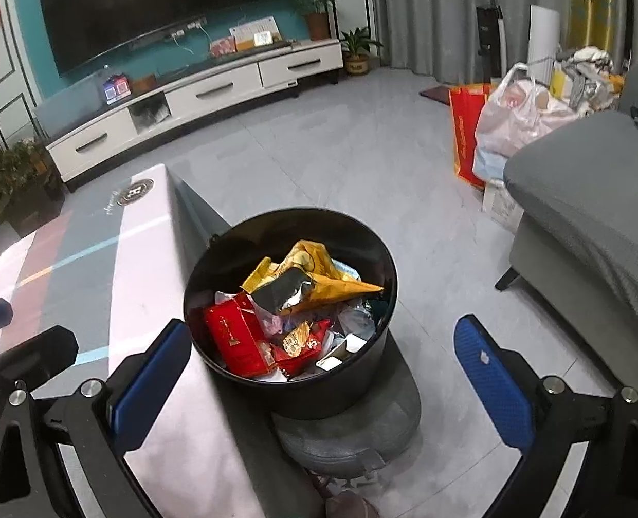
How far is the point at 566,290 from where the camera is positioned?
0.496 meters

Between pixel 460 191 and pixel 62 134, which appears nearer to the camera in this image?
pixel 460 191

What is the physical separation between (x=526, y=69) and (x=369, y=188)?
2.254ft

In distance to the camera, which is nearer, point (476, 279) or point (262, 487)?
point (262, 487)

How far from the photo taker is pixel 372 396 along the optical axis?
1.271ft

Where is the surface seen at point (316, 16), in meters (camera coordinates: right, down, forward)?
(-0.025, -1.679, 1.724)

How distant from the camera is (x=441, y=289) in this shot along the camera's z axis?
77.3 cm

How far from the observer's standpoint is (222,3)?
146.7 cm

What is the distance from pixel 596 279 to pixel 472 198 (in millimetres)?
644

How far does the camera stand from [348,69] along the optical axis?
2081mm

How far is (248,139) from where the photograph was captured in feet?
5.130

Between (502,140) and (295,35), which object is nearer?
(502,140)

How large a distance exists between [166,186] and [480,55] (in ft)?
5.295

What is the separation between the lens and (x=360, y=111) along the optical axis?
162.3cm

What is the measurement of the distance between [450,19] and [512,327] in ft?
6.382

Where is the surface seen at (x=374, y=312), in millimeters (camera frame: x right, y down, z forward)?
(55, 53, 308)

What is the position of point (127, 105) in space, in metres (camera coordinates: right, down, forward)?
(-1.126, -0.856, 1.424)

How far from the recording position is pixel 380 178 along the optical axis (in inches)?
45.11

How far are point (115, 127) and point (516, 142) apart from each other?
6.439 ft

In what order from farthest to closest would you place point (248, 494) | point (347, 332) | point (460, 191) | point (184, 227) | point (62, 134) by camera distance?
point (62, 134), point (460, 191), point (184, 227), point (347, 332), point (248, 494)

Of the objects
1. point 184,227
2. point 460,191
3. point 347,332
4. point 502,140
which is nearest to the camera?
point 347,332

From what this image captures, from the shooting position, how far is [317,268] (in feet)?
1.092

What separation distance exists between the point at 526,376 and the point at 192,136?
2.029m
